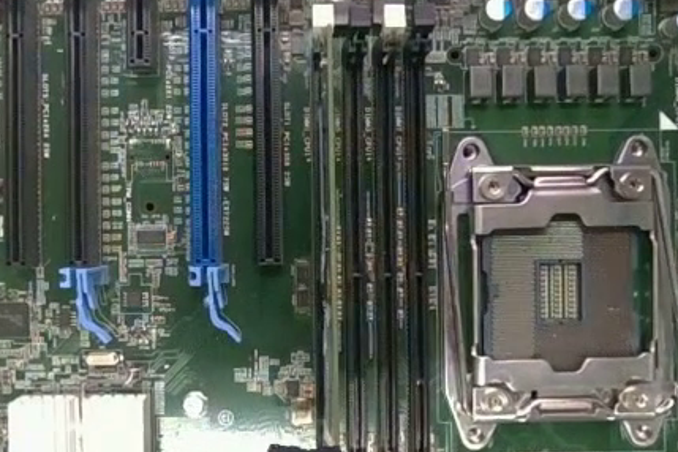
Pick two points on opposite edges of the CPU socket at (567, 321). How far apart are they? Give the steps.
Actual size ≈ 8.2 cm
Opposite edges: (566, 167), (569, 420)
Size in pixels = √((569 − 566)² + (420 − 167)²) = 253 px
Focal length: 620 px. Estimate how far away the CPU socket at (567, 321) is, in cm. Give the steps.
Distance = focal length × actual size / size in pixels = 620 × 8.2 / 253 = 20.1 cm
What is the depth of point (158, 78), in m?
0.209
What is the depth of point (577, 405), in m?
0.201
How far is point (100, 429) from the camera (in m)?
0.202
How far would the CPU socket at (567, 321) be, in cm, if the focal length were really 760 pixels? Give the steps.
Distance = focal length × actual size / size in pixels = 760 × 8.2 / 253 = 24.6 cm
